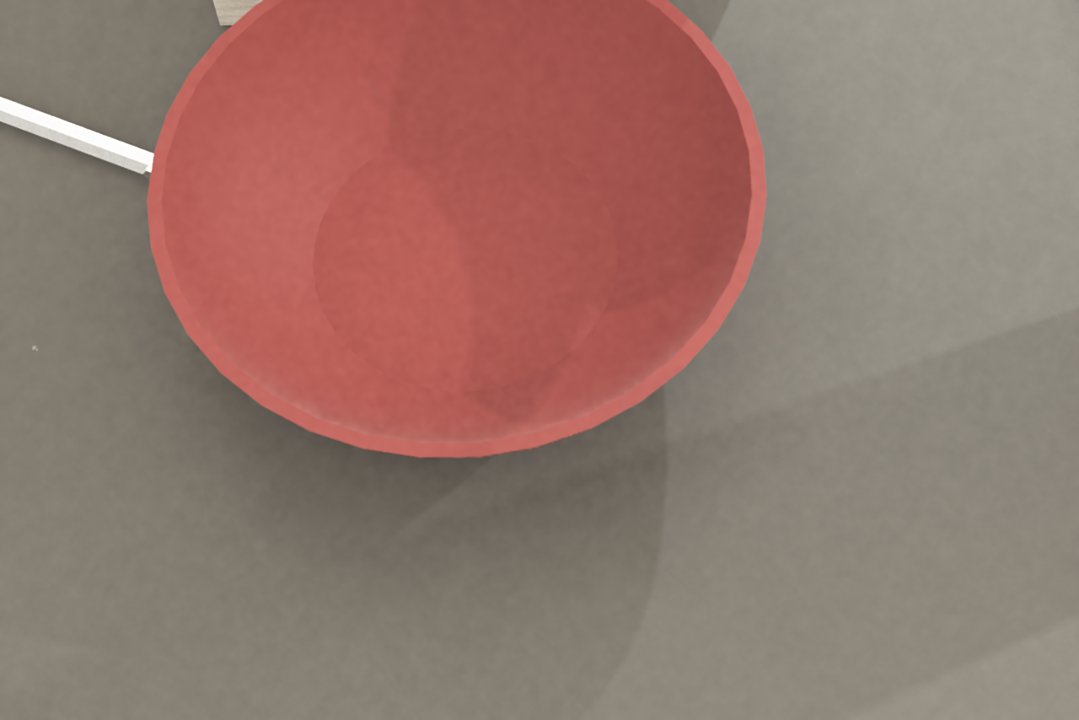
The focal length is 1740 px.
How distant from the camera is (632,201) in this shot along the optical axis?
1.292 feet

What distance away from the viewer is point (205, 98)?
0.379m

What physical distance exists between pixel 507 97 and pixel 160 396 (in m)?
0.105

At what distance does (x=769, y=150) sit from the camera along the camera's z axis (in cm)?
40.9

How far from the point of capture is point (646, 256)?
386 millimetres

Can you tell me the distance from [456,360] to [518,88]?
0.229ft

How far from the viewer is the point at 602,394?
0.358 meters

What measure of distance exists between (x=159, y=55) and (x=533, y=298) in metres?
0.116

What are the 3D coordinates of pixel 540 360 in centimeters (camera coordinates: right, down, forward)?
(0.0, 0.0, 38.0)

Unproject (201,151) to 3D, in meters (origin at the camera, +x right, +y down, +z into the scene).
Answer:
(-0.073, -0.045, 0.378)

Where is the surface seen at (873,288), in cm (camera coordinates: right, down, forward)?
(7.5, -1.6, 39.1)

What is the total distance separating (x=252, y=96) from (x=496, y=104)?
0.187 ft

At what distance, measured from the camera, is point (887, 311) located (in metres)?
0.388

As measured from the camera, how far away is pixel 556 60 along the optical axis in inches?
15.83

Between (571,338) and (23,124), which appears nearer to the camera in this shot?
(571,338)

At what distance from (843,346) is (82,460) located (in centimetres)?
16.8

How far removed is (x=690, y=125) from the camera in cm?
38.5

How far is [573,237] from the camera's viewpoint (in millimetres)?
394

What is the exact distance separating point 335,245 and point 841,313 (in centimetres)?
11.5

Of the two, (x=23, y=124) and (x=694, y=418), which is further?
(x=23, y=124)
